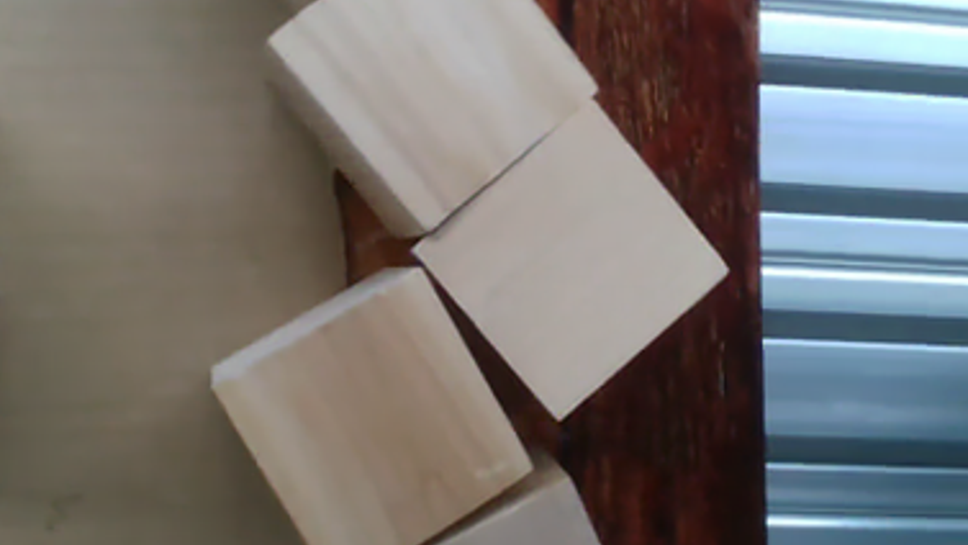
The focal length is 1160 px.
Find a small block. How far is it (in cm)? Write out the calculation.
Pixel: (365, 412)
Opposite edges: (269, 485), (473, 365)
Size in the image = sqrt((473 - 269)**2 + (485 - 365)**2) = 237 px
Real size ~ 5.8 cm
Distance from the camera = focal length * real size / size in the image = 1160 * 5.8 / 237 = 28.4 cm
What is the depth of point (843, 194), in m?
0.369
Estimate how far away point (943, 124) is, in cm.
37.3
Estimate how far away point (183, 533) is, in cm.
33.9
